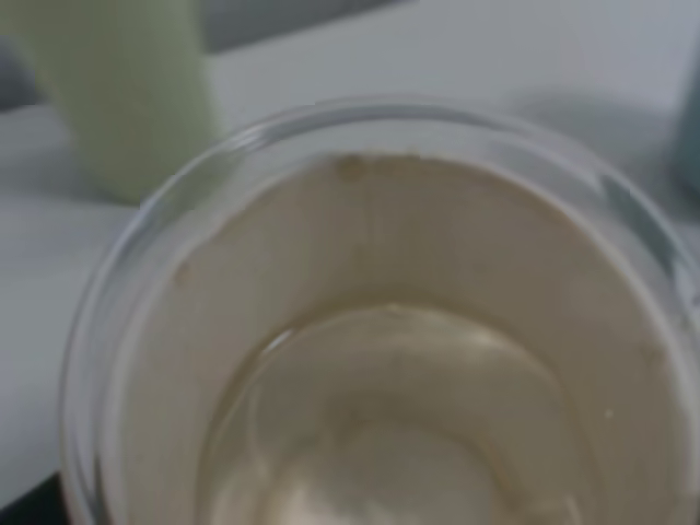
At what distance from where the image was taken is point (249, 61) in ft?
0.662

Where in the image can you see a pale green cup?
(120, 89)

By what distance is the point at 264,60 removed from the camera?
0.202 meters
